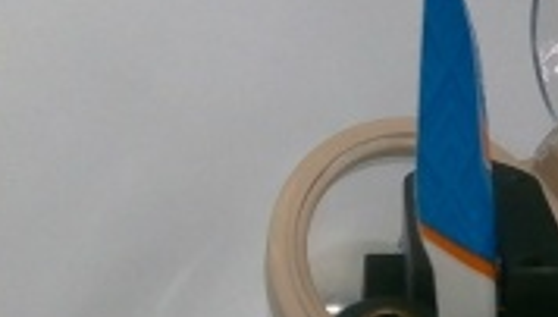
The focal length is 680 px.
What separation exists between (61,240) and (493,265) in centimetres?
21.4

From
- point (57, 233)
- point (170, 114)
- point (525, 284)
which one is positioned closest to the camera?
point (525, 284)

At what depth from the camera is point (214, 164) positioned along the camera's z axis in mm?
288

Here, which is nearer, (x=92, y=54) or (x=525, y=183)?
(x=525, y=183)

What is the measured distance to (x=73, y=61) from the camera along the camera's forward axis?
1.020ft

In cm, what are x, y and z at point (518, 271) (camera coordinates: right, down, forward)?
(3.0, 1.4, 8.0)

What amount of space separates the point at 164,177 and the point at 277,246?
0.405 feet

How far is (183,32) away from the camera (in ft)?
1.05

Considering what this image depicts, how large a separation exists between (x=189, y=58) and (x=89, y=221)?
0.08 meters

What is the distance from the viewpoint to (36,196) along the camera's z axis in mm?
279

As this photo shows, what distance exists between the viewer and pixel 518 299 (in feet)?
0.26

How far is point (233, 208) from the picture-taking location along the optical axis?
0.28 metres

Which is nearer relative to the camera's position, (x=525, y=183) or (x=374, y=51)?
(x=525, y=183)

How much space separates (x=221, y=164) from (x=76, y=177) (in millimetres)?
54

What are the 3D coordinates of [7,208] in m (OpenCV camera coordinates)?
(-0.098, 0.020, 0.276)

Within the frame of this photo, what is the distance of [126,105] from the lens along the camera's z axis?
0.988ft

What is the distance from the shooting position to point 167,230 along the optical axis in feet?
0.90
